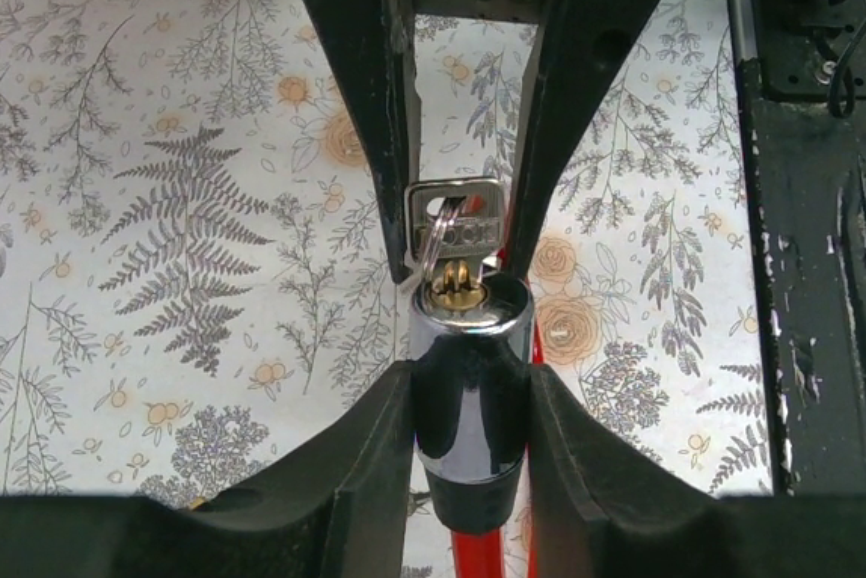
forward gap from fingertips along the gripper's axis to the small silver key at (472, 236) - 0.9 cm
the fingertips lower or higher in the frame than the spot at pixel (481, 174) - lower
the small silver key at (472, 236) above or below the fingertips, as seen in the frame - above
